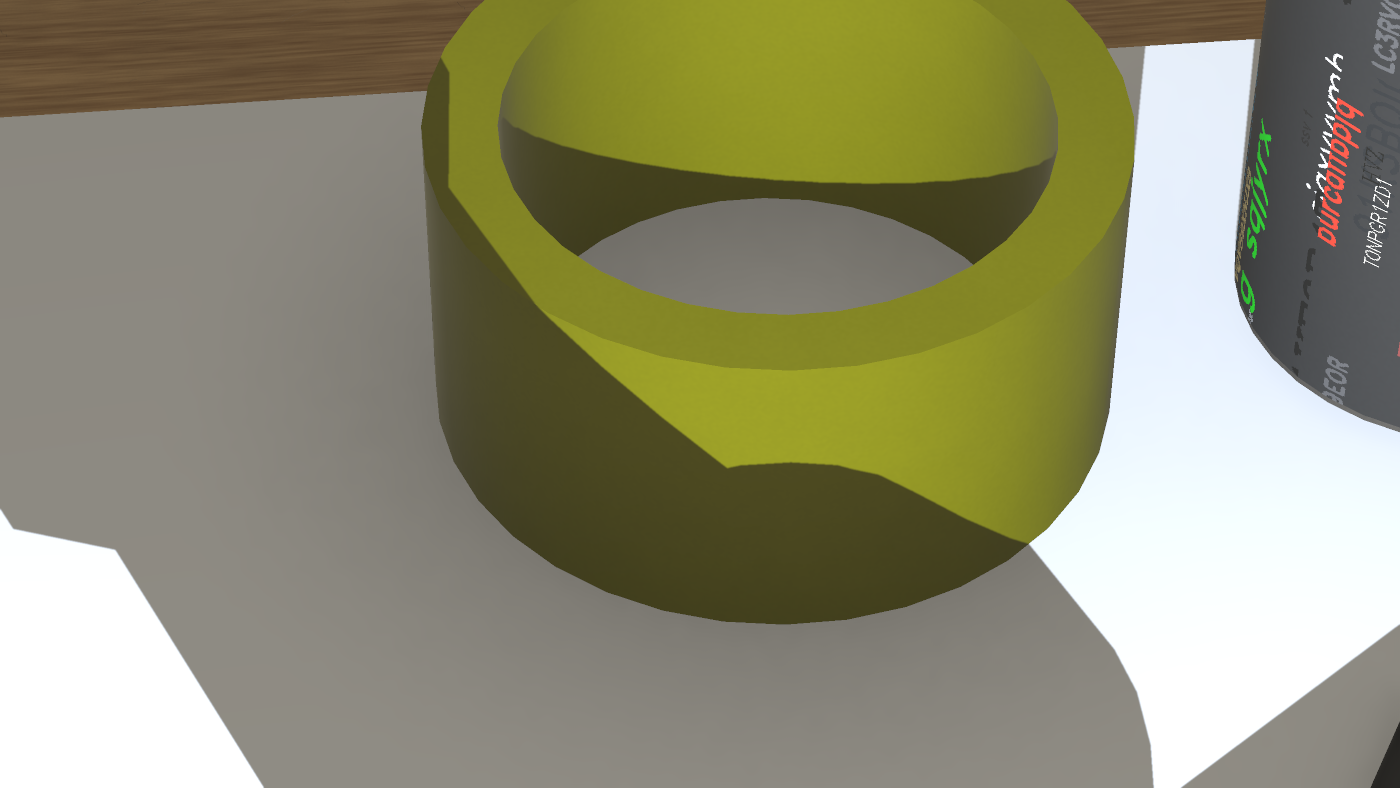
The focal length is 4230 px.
Not the pixel distance, the real one: how far is the spot at pixel (1046, 346) from the spot at pixel (267, 175) (inches)?
~5.5 in
Please verify whether the lens is less than 40 in from the spot at pixel (274, 22). (Y/N)
N
Tell me the distance from the camera to the spot at pixel (951, 381). Answer in inches.
~21.6 in
Along the viewing direction, how far away is the spot at pixel (267, 175) (inches)?
~25.1 in
The spot at pixel (190, 411) closer than 30 in to the lens? (Y/N)
Y
